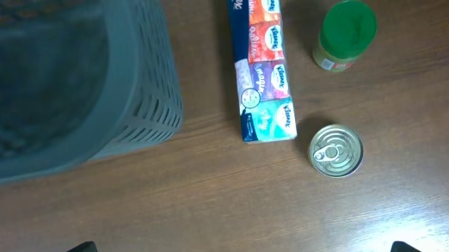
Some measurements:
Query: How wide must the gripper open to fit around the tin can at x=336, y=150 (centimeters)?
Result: 7.5 centimeters, roughly.
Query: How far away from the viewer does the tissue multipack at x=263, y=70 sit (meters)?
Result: The depth is 0.379 meters.
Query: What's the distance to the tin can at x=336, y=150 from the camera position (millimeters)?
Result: 396 millimeters or so.
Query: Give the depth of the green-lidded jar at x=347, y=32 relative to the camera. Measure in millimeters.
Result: It's 347 millimeters away.
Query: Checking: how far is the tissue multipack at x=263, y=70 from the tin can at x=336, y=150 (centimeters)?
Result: About 15.2 centimeters apart.
